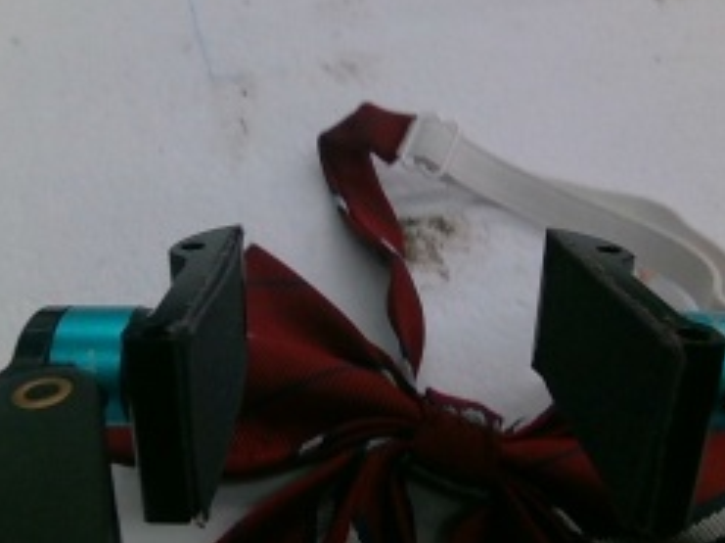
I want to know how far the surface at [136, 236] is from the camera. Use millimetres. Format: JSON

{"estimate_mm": 162}

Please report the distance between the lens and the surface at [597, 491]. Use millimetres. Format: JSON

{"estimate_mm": 102}

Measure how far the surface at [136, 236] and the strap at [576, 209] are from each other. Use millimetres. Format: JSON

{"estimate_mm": 114}

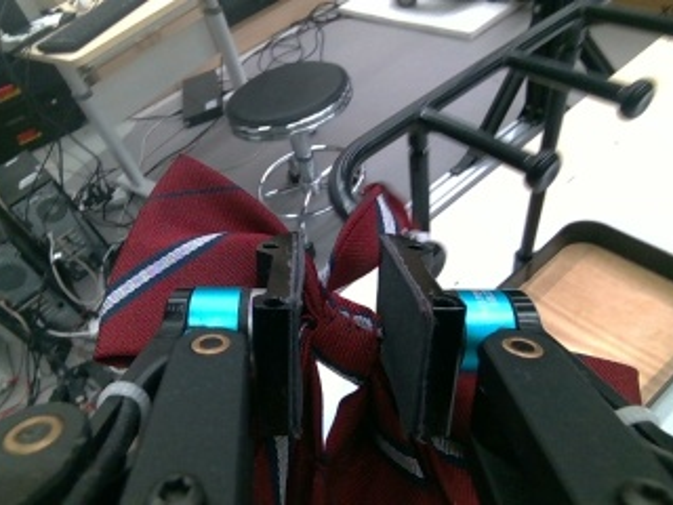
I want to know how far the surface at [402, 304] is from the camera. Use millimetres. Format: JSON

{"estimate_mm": 89}

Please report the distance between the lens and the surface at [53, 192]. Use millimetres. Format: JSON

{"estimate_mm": 1261}

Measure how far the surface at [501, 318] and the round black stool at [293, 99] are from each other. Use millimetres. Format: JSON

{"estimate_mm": 1063}

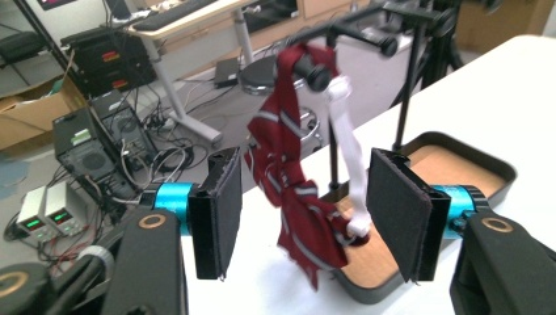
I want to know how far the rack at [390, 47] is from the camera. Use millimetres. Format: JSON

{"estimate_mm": 151}

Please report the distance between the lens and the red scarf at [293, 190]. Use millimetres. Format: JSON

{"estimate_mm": 195}

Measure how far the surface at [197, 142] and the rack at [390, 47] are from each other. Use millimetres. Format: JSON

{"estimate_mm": 1591}

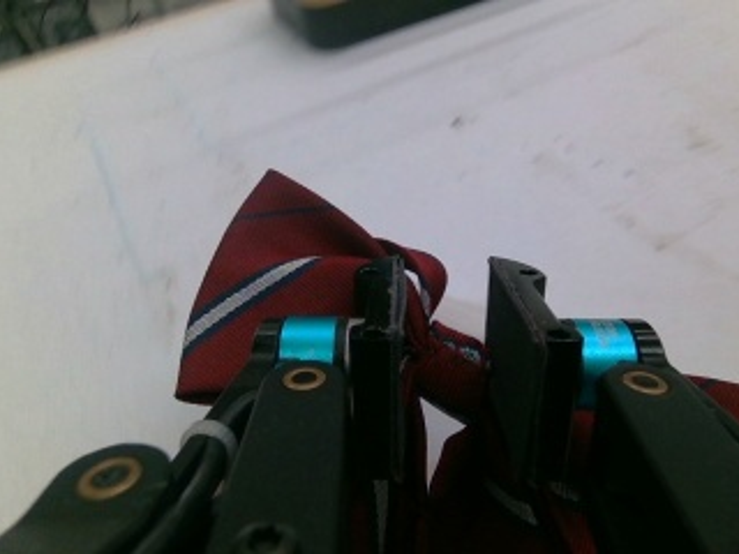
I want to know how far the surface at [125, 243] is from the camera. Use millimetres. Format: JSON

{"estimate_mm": 235}

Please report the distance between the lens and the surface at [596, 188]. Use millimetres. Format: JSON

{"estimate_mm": 218}

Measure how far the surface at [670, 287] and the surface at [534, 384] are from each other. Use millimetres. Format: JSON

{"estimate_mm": 137}

